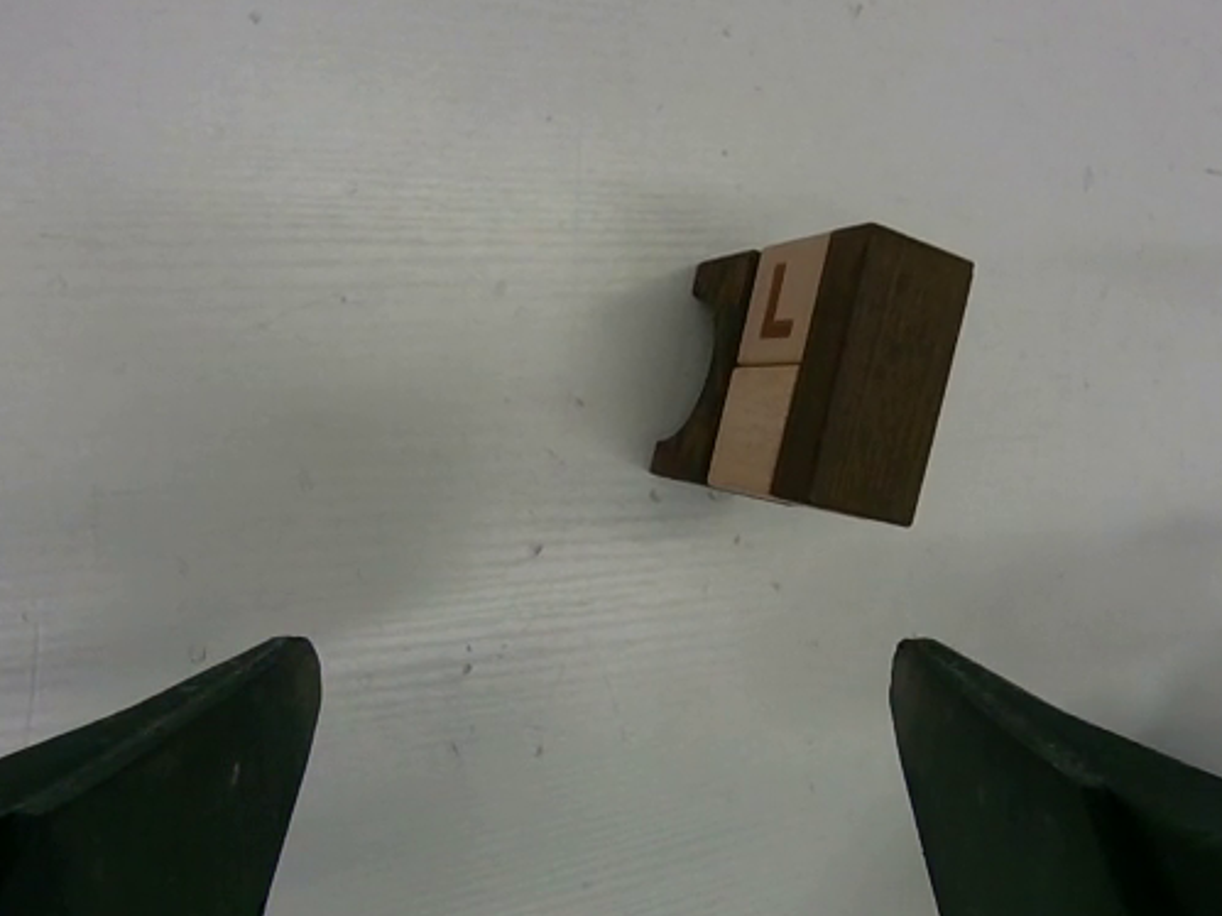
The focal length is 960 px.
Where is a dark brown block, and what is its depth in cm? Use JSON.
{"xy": [846, 356], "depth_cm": 20.0}
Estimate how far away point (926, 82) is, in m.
0.286
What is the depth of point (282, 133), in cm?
21.3
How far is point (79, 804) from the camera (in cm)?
8.8
